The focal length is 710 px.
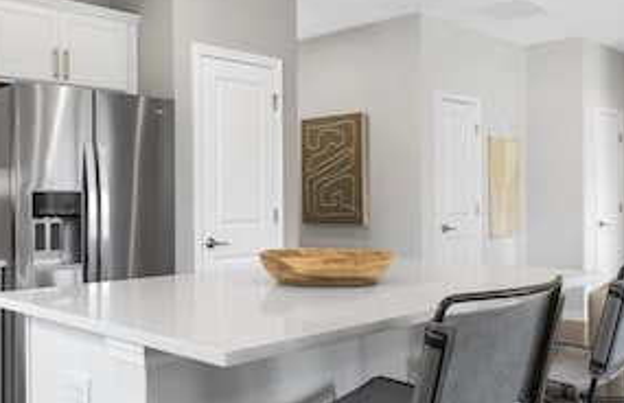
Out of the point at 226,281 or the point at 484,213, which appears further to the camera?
the point at 484,213

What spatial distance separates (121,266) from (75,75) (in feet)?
3.62

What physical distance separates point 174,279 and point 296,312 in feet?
2.66

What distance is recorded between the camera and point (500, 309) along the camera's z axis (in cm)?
136

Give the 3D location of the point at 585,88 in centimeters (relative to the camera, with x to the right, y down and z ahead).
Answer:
(258, -107, 690)

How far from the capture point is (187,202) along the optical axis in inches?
156

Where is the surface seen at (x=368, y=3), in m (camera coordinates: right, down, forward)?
(0.44, -1.57, 5.61)

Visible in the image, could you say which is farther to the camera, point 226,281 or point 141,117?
point 141,117

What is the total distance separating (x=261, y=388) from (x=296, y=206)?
9.56ft

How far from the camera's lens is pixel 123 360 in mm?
1543

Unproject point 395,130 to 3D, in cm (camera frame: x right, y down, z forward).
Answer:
(70, -61, 611)

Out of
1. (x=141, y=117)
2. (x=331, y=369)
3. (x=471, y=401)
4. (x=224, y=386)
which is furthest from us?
(x=141, y=117)

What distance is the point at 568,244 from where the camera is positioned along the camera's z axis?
695 centimetres

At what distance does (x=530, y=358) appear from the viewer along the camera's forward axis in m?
1.57

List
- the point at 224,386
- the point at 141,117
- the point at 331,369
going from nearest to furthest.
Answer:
the point at 224,386 < the point at 331,369 < the point at 141,117

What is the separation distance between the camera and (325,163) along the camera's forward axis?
6.57 m

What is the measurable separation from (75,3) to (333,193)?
324cm

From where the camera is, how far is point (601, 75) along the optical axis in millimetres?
7212

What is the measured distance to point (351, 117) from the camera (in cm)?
633

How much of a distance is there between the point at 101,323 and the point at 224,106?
278 centimetres

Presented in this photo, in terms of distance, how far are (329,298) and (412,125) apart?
4255 millimetres

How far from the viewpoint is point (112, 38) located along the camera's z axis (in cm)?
401

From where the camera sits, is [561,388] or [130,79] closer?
[561,388]
